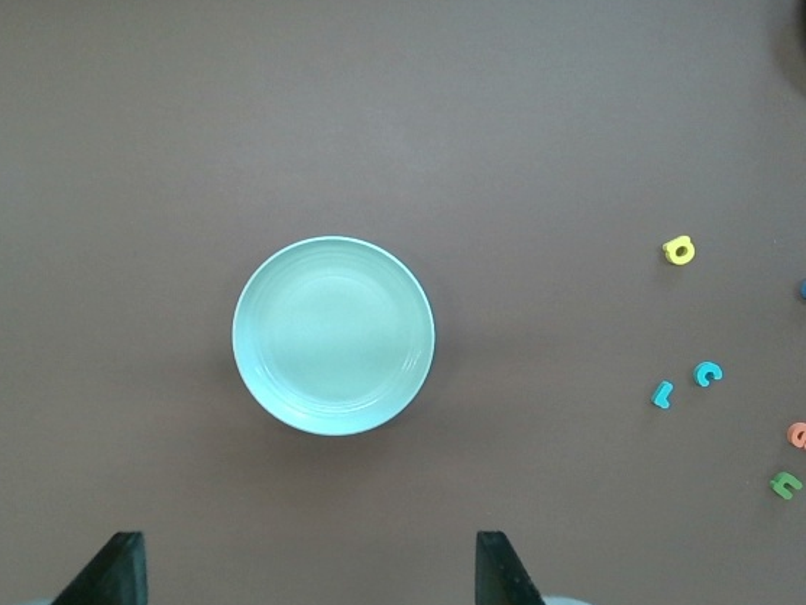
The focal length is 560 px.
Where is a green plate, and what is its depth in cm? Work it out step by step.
Location: (333, 336)
Edge pixels: (232, 335), (434, 335)
Apparent size = 434 - 232 = 202 px
True size ~ 19.8 cm
Distance from the camera = focal length * true size / apparent size = 560 * 19.8 / 202 = 54.9 cm
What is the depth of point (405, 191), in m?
0.548
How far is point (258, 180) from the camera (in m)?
0.550
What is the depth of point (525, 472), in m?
0.592
